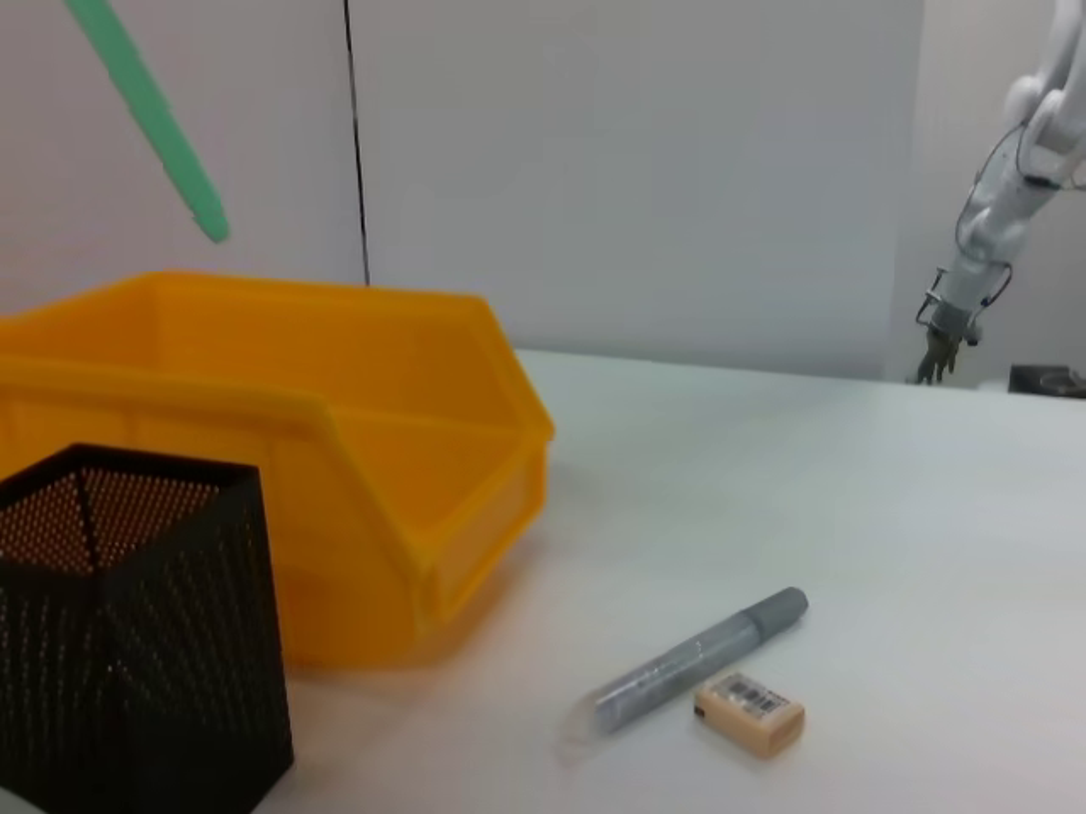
Prompt: From this photo, how wide is the eraser?
Response: 23 mm

Prompt: How far away does the trash can sit from the point where this was shot?
Response: 373 mm

Prompt: Checking: how far is the eraser from my camera right now?
Response: 364 mm

Prompt: Of the pen holder and the grey stick, which has the smaller depth?
Response: the pen holder

